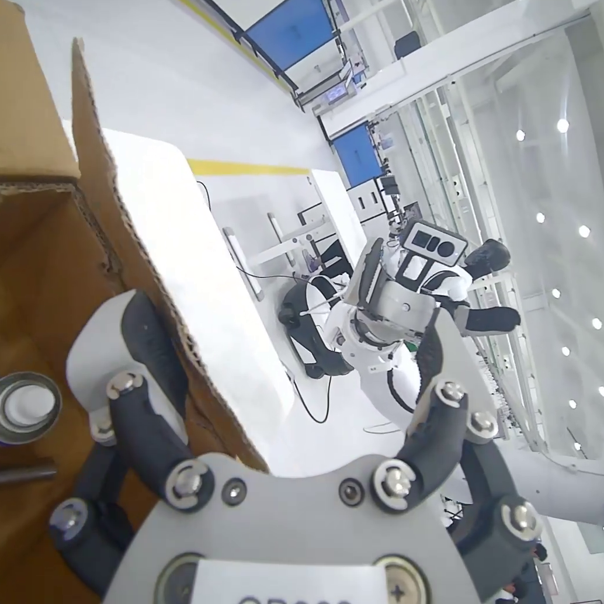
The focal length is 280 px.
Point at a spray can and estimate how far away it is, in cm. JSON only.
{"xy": [18, 408], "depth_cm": 16.2}
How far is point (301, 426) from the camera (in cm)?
167.5
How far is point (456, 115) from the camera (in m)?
5.140
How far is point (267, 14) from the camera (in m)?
2.804
